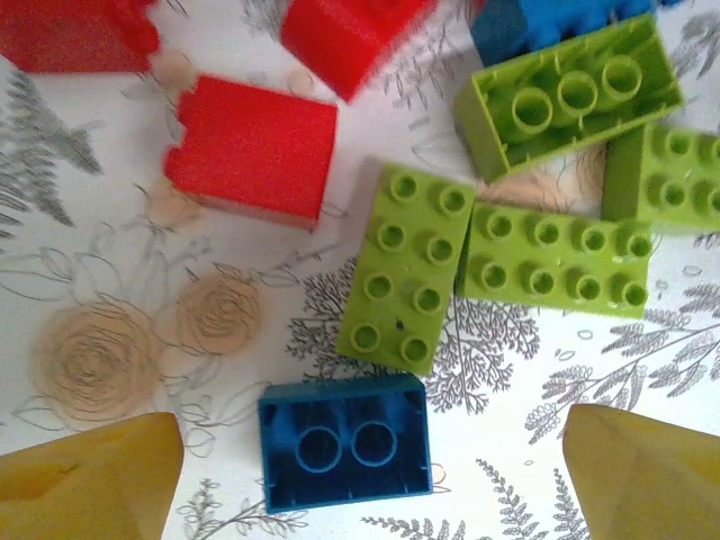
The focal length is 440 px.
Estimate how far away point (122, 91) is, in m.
0.143
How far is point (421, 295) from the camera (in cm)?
13.9
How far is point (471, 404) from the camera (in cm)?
15.0
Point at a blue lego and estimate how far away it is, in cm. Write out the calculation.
Location: (341, 441)
Opposite edges: (261, 449), (427, 436)
Size in the image = √((427 - 261)² + (449 - 436)²) = 167 px
Physical size ≈ 4.7 cm
Distance = focal length · physical size / size in the image = 440 · 4.7 / 167 = 12.4 cm
